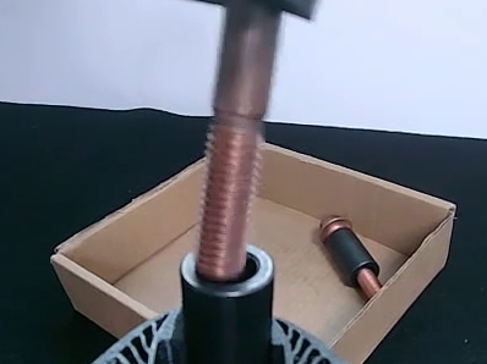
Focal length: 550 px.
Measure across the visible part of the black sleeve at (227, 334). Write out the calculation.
Physical size ≈ 1.8 cm
Endpoints: (184, 336), (269, 333)
Apparent size = √((269 - 184)² + (336 - 333)²) = 85 px
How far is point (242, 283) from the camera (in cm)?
10.8
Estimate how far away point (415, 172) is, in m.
0.46
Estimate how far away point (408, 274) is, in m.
0.31
